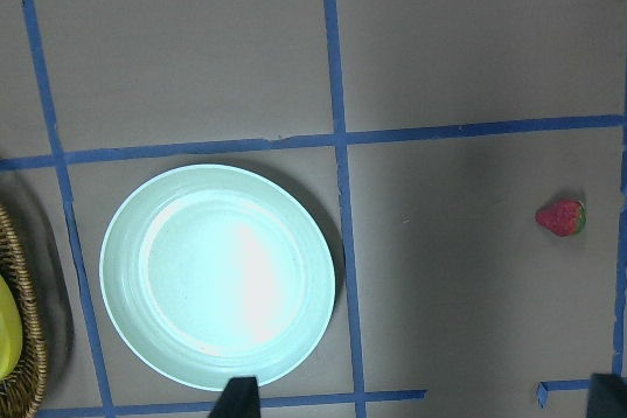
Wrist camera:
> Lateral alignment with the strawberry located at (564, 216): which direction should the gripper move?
Right
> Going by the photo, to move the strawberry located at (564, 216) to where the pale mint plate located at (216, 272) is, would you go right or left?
Left
